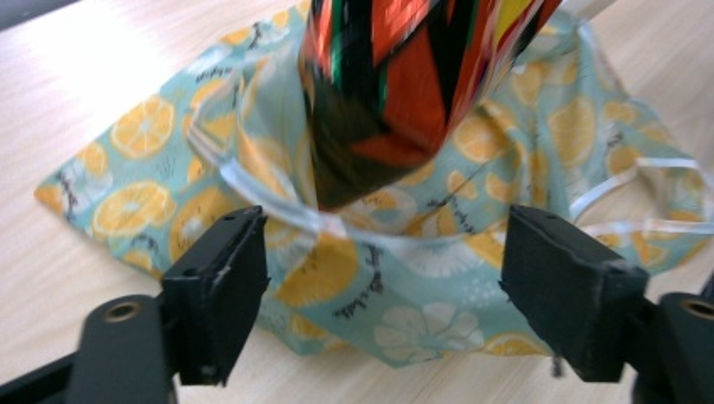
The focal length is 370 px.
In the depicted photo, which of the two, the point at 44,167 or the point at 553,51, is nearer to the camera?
the point at 44,167

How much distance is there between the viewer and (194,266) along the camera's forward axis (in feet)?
0.23

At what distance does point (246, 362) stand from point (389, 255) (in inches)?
4.77

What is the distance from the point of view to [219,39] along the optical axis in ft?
1.16

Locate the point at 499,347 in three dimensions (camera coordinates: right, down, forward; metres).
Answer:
(0.066, 0.067, 0.169)

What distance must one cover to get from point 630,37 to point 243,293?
45.1 cm

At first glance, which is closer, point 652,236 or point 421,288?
point 421,288

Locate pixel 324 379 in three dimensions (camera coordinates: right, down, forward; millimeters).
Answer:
(-19, 100, 206)

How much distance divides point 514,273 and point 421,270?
6.2 cm

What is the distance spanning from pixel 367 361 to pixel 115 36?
1.307 ft

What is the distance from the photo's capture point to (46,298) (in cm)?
22.9

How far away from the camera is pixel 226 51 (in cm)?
33.7

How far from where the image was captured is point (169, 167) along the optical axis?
263 mm

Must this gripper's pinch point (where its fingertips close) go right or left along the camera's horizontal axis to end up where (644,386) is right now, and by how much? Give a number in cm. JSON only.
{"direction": "right", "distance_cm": 4.0}

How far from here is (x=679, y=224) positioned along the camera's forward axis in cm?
25.4

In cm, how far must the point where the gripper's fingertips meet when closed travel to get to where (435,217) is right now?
14.3

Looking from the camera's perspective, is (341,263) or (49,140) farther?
(49,140)

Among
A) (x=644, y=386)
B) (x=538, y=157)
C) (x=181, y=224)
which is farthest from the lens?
(x=538, y=157)

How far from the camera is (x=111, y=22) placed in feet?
1.25

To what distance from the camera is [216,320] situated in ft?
0.22

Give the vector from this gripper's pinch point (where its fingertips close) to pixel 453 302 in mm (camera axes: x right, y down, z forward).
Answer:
(31, 35, 41)

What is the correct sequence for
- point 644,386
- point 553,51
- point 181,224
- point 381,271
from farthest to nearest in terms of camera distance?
point 553,51 → point 181,224 → point 381,271 → point 644,386

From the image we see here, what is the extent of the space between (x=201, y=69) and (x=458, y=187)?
0.817 feet

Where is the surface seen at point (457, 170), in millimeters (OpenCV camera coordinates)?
(72, -23, 264)

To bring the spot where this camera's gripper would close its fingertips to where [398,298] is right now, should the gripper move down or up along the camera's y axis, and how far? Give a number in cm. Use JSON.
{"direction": "down", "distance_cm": 3.3}

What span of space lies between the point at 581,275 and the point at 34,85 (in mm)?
446

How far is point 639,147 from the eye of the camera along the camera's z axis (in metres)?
0.29
